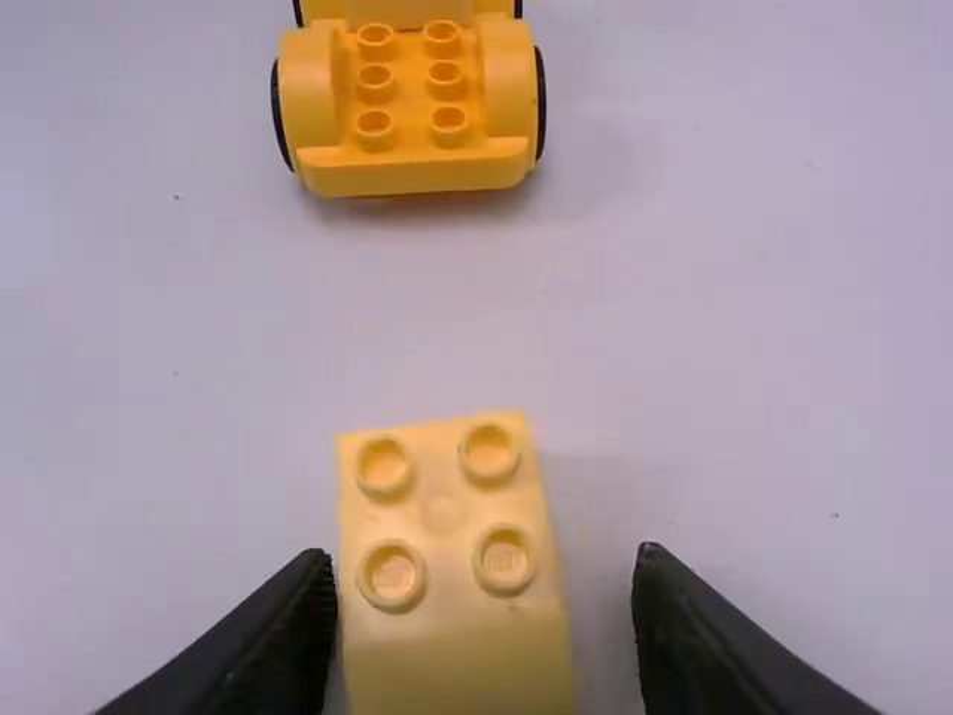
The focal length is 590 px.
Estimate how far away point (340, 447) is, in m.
0.093
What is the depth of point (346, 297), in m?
0.133
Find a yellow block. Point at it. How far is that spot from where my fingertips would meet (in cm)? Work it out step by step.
Where the fingertips would meet: pixel (482, 578), depth ≈ 9.5 cm
Yellow block: pixel (454, 624), depth ≈ 8.3 cm
Forward = object depth − fingertip depth = 8.3 − 9.5 = -1.2 cm
Right of the fingertips ≈ -0.4 cm
Down from the fingertips ≈ 0.2 cm
Distance = √(forward² + right² + down²) = √((-1.2)² + (-0.4)² + 0.2²) = 1.3 cm
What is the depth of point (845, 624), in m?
0.101
